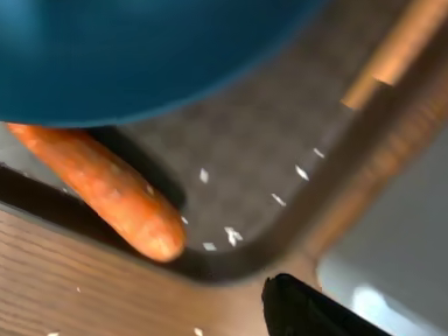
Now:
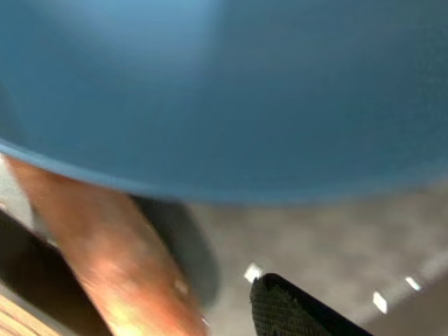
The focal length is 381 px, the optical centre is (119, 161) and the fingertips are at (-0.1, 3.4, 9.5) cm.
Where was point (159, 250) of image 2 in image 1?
[129, 170]
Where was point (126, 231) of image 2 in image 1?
[103, 160]
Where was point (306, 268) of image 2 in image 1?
[240, 163]
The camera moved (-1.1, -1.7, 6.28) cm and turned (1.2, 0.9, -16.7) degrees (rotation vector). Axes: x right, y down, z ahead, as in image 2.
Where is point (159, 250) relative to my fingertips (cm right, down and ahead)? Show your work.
Same point in image 1: (129, 170)
Lens distortion: small
Without the rotation = (129, 170) rotated by (-1.2, -0.9, 16.7) degrees = (119, 180)
Shift in y = 180 - 250 = -70 px
Pixels from centre = 180 - 161 = 19 px
Depth = (focal length * move down - pixels from centre * move ahead) / shift = (381 * (-1.7) - 19 * 6.28) / (-70) = (-647.7 - 119.32) / (-70) = -767.02 / (-70) = 11.0 cm
Right of the camera = (x - centre x) * depth / focal length = (159 - 119) * 11.0 / 381 = 1.2 cm
Down from the camera = (y - centre y) * depth / focal length = (250 - 161) * 11.0 / 381 = 2.6 cm
From the fingertips = (right, down, depth) - fingertips = (1.2, 2.6, 11.0) - (-0.1, 3.4, 9.5) = (1.3, -0.8, 1.5) cm
Between the fingers? no
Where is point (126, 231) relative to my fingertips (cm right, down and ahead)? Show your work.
Same point in image 1: (103, 160)
Lens distortion: small
Without the rotation = (103, 160) rotated by (-1.2, -0.9, 16.7) degrees = (97, 162)
Shift in y = 162 - 231 = -69 px
Pixels from centre = 162 - 161 = 1 px
Depth = (focal length * move down - pixels from centre * move ahead) / shift = (381 * (-1.7) - 1 * 6.28) / (-69) = (-647.7 - 6.28) / (-69) = -653.98 / (-69) = 9.5 cm
Right of the camera = (x - centre x) * depth / focal length = (126 - 119) * 9.5 / 381 = 0.2 cm
Down from the camera = (y - centre y) * depth / focal length = (231 - 161) * 9.5 / 381 = 1.7 cm
From the fingertips = (right, down, depth) - fingertips = (0.2, 1.7, 9.5) - (-0.1, 3.4, 9.5) = (0.3, -1.7, 0.0) cm
Between the fingers? maybe
